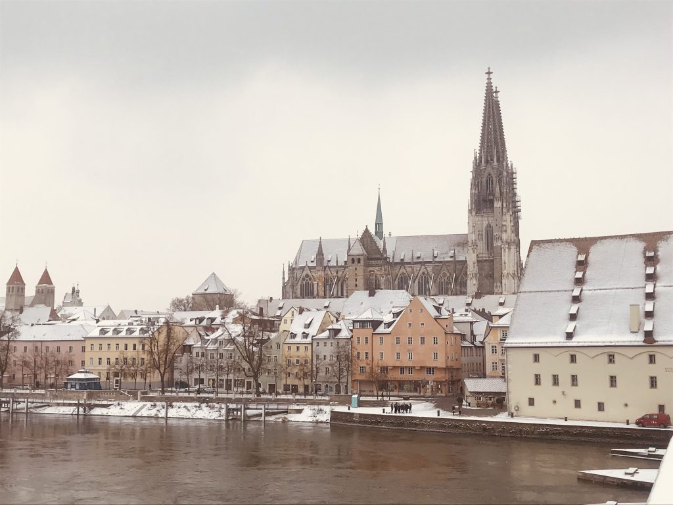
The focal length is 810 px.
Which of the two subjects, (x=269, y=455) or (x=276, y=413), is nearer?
(x=269, y=455)

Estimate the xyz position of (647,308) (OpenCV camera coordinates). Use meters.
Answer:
(22.20, 3.97, 57.81)

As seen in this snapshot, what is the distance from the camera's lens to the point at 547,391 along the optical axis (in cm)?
5931

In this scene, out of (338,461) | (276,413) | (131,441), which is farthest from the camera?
(276,413)

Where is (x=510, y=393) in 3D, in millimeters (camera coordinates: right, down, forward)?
(13089, 10575, 60656)

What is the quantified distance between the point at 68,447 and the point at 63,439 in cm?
519

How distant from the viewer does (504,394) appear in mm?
69062

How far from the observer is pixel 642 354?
185 ft

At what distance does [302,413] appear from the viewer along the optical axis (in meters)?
70.9

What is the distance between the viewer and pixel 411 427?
6162cm

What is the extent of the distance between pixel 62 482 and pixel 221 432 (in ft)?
75.5

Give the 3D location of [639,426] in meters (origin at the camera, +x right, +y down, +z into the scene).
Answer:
(20.04, 11.49, 53.44)

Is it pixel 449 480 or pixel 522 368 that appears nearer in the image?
pixel 449 480

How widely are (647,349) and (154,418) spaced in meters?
44.2

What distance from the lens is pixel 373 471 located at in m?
43.0

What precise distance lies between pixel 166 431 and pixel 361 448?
1858 cm

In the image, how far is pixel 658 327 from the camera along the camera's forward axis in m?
56.7

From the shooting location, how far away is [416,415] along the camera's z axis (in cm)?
6228

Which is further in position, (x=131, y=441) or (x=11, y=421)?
(x=11, y=421)

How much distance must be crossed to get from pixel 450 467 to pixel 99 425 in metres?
36.7

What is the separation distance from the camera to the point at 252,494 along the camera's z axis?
37.0 m

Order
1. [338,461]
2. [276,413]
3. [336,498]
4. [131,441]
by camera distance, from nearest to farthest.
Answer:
[336,498]
[338,461]
[131,441]
[276,413]

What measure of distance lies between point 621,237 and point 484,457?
25264 mm
